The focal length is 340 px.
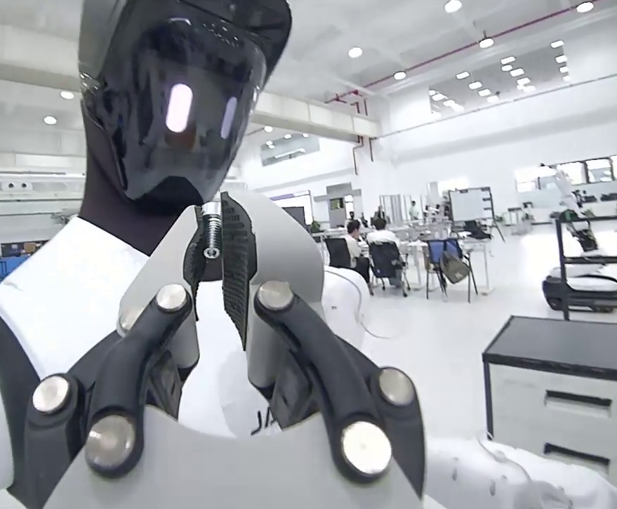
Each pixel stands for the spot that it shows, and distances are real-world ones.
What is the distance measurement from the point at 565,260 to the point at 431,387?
204.5 cm

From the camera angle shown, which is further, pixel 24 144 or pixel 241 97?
pixel 24 144

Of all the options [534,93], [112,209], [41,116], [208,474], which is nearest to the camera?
[208,474]

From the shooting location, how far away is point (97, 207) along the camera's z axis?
0.279 meters

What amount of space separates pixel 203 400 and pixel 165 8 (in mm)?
270

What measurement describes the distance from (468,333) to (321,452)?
3.788 metres

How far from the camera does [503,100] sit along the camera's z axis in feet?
21.476

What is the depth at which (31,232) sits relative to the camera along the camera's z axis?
523.9 cm

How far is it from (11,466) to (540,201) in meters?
7.326

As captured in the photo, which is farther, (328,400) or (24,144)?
(24,144)

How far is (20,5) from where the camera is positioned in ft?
9.486

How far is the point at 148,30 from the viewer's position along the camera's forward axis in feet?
0.694

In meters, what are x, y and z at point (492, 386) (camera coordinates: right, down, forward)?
(0.459, 0.334, 0.975)

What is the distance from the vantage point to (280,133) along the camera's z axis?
648.9cm

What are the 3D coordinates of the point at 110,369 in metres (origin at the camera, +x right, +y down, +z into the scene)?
(-0.041, 0.024, 0.066)

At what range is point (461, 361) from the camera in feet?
9.489

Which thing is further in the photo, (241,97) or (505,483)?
(505,483)

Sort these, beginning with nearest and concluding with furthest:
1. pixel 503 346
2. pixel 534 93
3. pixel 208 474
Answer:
pixel 208 474
pixel 503 346
pixel 534 93

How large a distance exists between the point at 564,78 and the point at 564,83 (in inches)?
2.81

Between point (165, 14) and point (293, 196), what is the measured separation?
6.446 m

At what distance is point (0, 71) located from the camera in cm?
307.8

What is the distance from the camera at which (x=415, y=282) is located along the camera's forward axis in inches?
211.01

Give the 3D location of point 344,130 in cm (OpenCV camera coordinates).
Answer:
(69.8, -256.0, 702.6)
